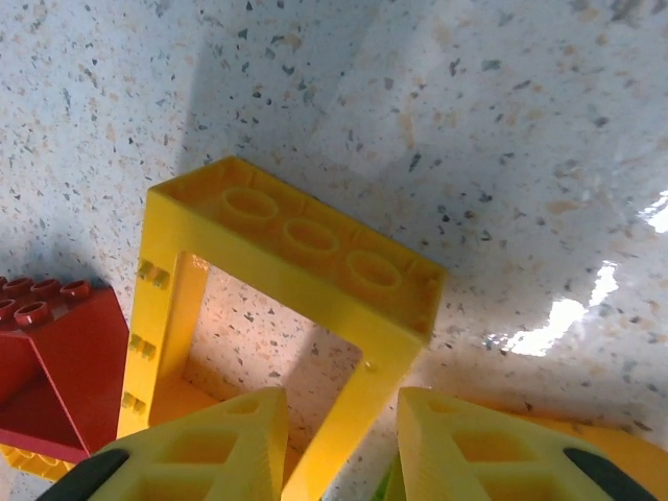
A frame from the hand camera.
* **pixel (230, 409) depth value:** 7.8 centimetres
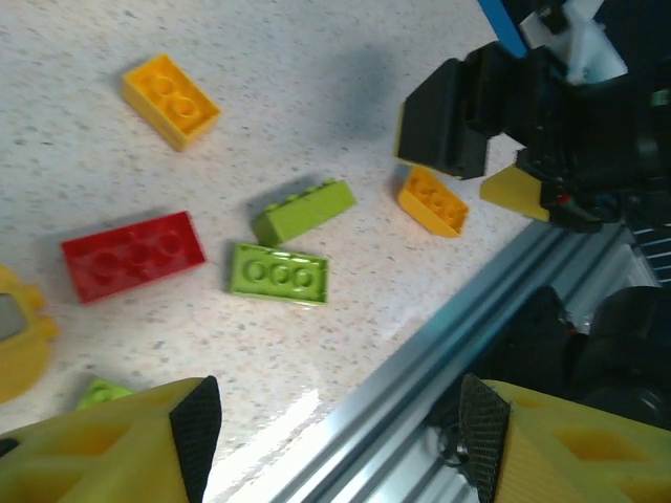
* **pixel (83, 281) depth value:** 19.9 centimetres
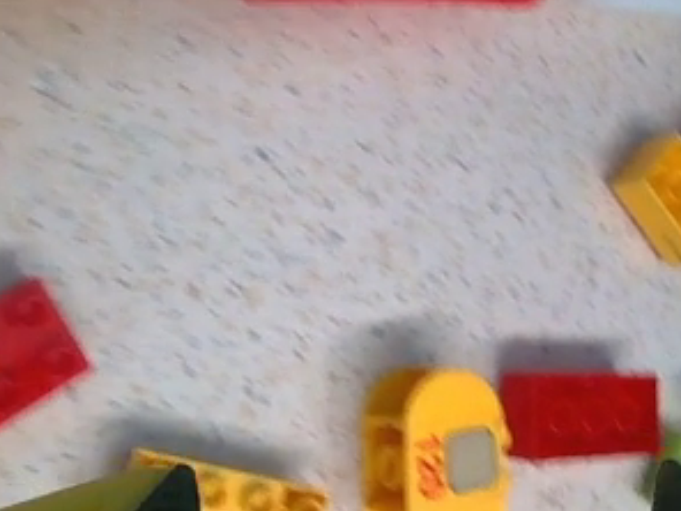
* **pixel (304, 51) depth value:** 31.8 centimetres
